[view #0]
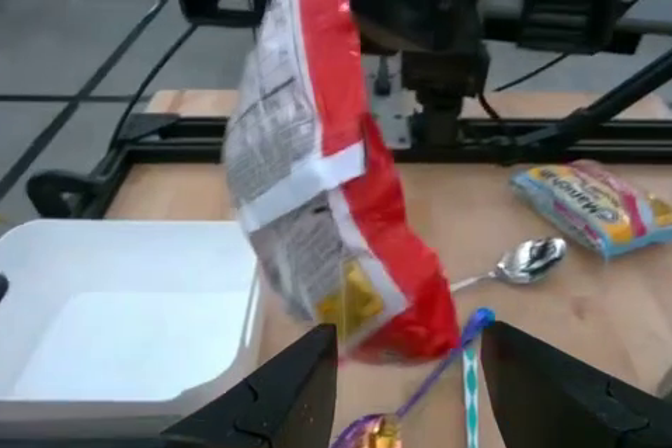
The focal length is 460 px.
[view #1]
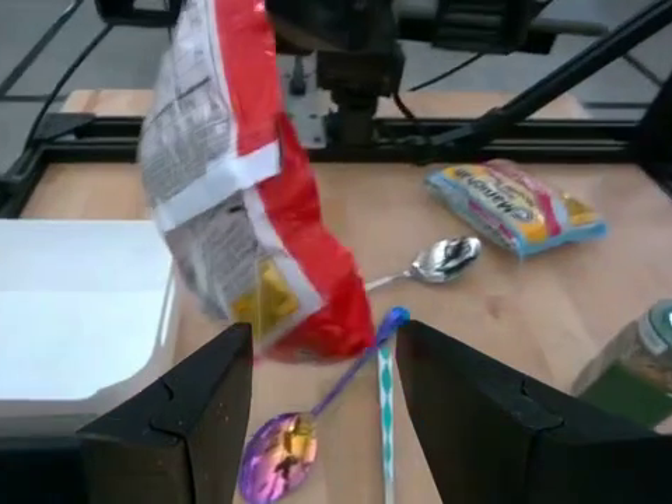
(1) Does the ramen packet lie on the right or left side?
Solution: right
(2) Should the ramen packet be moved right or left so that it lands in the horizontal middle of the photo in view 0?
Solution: left
